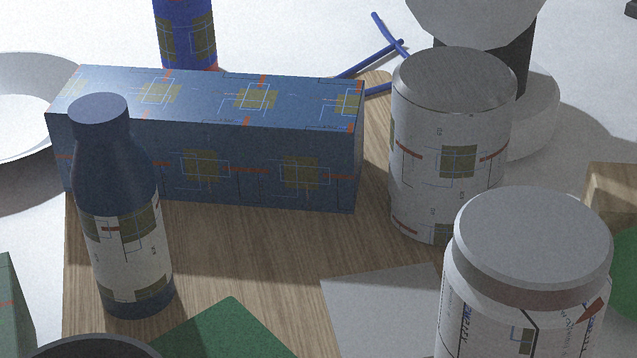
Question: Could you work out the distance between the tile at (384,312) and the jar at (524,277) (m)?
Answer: Looks like 0.185 metres.

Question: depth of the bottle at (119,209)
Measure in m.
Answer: Its depth is about 0.432 metres.

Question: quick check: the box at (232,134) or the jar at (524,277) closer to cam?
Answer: The jar sits closer.

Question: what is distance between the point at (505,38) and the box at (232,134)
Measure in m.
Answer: It comes to 0.188 metres.

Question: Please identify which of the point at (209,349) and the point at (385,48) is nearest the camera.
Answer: The point at (209,349) is closer to the camera.

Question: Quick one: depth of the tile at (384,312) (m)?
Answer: Close to 0.480 metres.

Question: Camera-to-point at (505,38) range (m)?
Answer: The point at (505,38) sits about 0.531 metres away.

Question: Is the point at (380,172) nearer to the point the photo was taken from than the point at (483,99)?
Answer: nope

